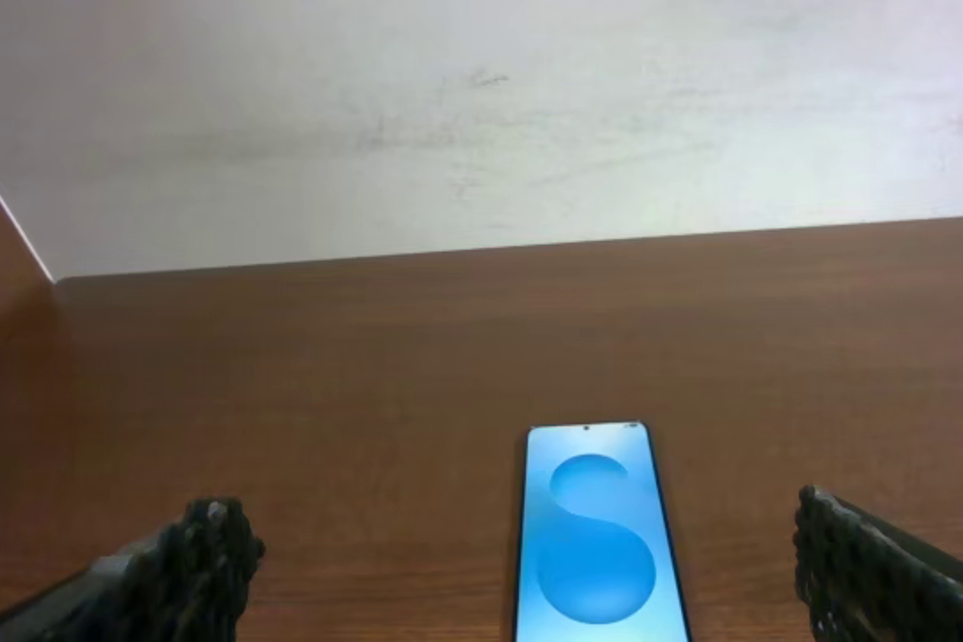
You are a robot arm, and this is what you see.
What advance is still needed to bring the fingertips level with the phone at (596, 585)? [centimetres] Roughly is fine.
11 cm

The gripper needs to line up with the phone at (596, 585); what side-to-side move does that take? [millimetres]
32 mm right

